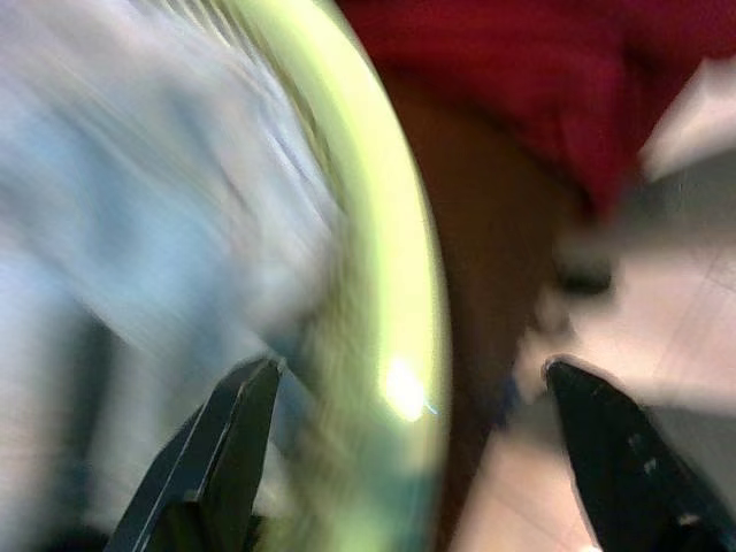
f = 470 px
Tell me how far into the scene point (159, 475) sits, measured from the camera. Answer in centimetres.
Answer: Its depth is about 7.1 centimetres.
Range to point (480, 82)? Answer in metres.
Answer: Its depth is about 0.200 metres.
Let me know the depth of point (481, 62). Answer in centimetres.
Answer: I'd estimate 19.8 centimetres.
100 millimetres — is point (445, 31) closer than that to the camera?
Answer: Nope.
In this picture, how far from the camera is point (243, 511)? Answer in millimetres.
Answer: Maybe 86 millimetres.
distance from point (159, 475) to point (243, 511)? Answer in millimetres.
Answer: About 22 millimetres, straight-line.
